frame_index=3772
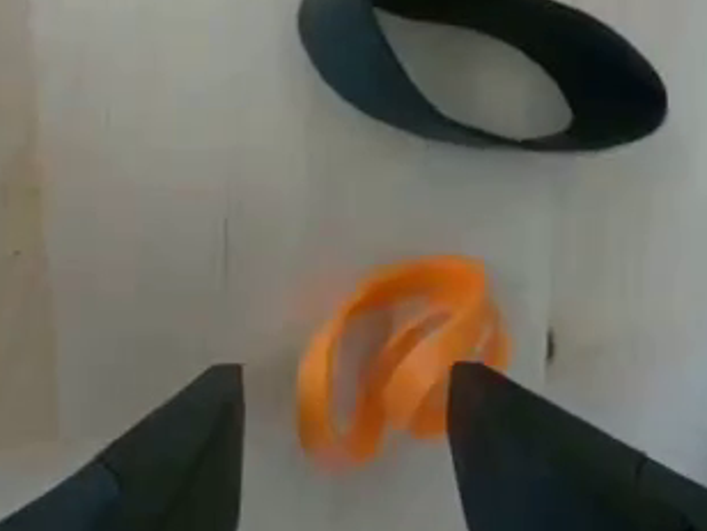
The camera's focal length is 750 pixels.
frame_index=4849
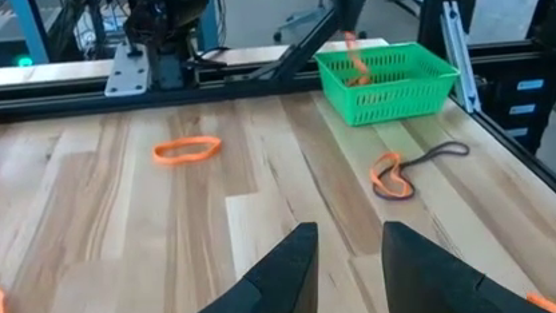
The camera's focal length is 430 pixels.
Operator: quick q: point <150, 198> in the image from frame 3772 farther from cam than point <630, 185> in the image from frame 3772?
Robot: No
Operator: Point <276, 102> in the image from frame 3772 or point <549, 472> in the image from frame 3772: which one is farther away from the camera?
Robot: Point <276, 102> in the image from frame 3772
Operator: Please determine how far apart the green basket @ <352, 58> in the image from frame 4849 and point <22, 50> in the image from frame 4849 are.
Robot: 173.4 centimetres
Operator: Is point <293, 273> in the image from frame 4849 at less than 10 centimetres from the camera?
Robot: Yes
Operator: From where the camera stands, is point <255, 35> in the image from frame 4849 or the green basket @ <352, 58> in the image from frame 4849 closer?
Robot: The green basket @ <352, 58> in the image from frame 4849
